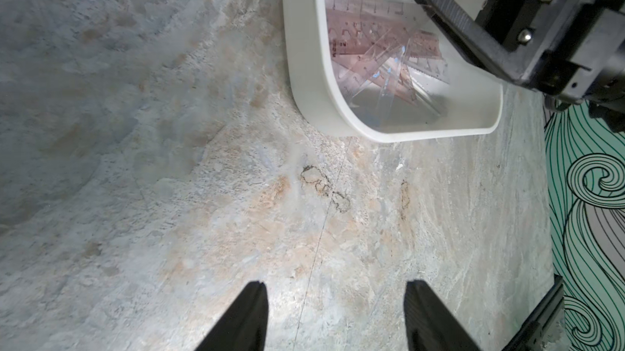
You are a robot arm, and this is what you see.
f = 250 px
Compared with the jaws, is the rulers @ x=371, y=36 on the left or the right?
right
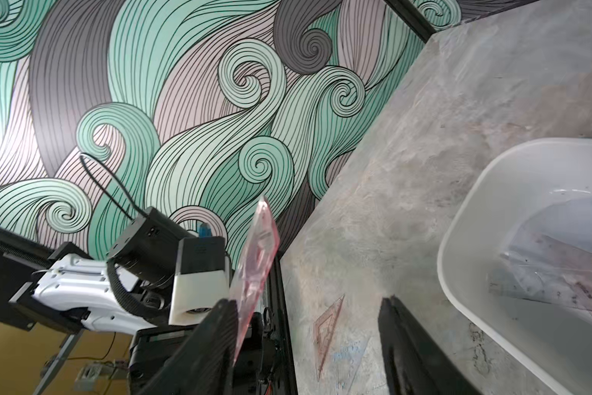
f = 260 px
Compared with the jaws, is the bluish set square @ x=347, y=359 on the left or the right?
right
